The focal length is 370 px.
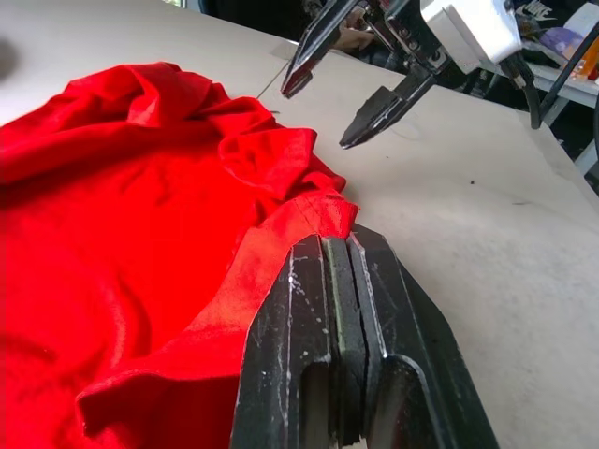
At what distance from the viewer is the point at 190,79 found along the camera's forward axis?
0.30 meters

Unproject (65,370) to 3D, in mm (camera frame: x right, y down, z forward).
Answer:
(-99, 64, 154)

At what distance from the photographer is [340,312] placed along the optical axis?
6.5cm

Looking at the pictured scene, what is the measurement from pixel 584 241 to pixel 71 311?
1.298 ft

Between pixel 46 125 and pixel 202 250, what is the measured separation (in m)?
0.16

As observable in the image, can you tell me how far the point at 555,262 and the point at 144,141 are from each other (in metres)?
0.34

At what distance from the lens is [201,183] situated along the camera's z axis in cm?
26.4

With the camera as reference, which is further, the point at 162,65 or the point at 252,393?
the point at 162,65

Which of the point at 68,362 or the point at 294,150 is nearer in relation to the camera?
the point at 68,362

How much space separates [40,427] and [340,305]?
142 mm

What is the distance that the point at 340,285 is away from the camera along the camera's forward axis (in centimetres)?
7.0

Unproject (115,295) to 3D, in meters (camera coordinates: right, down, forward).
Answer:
(-0.093, 0.038, 0.186)

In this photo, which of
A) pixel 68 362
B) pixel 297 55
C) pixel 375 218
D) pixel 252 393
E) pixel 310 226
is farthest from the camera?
pixel 375 218

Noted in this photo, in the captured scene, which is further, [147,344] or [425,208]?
[425,208]

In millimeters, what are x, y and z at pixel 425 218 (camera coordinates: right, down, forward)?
(103, -2, 300)

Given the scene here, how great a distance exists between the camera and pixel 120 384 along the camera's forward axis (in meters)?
0.09

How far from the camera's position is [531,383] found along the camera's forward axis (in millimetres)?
201

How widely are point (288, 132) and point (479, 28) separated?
0.13 m

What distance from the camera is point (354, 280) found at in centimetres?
7.2

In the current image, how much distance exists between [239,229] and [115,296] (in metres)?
0.08

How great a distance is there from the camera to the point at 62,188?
22.9 centimetres

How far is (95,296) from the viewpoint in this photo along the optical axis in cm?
18.3

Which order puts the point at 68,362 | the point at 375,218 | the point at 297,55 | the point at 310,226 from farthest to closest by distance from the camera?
1. the point at 375,218
2. the point at 297,55
3. the point at 68,362
4. the point at 310,226
